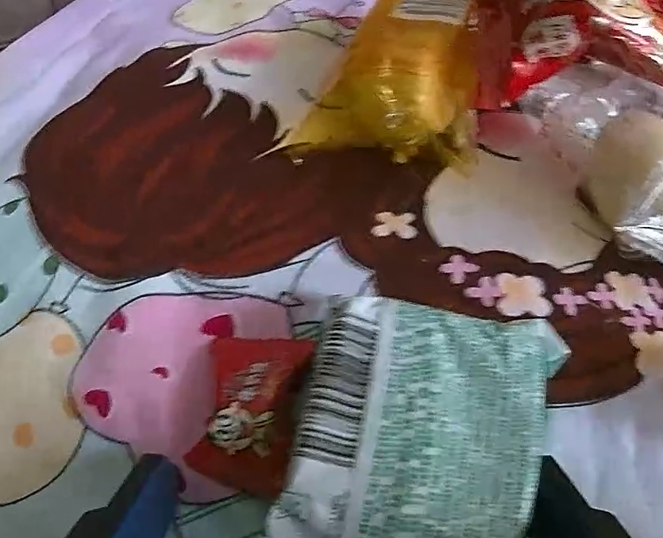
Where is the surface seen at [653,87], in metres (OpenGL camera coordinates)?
(0.104, 0.064, -0.128)

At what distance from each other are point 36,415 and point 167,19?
207 millimetres

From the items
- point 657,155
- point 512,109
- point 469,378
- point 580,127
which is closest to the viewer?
point 469,378

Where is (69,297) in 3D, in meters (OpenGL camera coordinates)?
(-0.080, -0.007, -0.134)

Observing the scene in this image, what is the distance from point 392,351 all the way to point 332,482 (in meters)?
0.030

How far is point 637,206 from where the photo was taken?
0.122 metres

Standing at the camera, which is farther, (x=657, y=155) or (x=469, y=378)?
(x=657, y=155)

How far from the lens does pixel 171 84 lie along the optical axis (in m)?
0.192

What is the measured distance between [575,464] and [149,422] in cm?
11.2

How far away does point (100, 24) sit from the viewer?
0.239 metres

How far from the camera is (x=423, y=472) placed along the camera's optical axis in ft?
0.283

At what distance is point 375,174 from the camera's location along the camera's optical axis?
166 millimetres

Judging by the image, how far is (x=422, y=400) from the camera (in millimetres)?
94

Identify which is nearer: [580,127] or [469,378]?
[469,378]

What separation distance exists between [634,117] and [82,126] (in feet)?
0.664

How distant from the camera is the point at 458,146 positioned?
0.164 meters

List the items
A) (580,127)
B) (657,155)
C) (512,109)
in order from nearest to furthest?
(657,155)
(580,127)
(512,109)

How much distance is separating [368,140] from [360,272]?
0.049m

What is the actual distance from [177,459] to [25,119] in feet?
0.585

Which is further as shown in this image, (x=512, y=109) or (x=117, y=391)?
(x=512, y=109)

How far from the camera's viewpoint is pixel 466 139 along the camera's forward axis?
162mm

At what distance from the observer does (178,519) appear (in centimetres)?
10.4

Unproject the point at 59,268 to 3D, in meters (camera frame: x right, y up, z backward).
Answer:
(-0.087, 0.002, -0.139)
